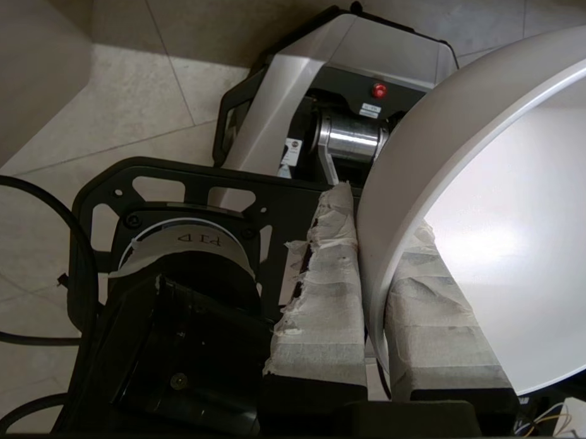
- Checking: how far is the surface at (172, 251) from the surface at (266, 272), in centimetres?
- 11.2 cm.
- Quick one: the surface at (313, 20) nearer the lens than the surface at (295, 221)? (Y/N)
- N.
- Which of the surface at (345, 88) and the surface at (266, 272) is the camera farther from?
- The surface at (345, 88).
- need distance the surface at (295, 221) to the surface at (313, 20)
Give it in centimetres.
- 58.9 cm.
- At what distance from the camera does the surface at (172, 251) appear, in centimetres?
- 23.9 cm.
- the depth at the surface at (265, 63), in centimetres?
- 80.0 cm.
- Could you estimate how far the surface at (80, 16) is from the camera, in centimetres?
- 80.3 cm.
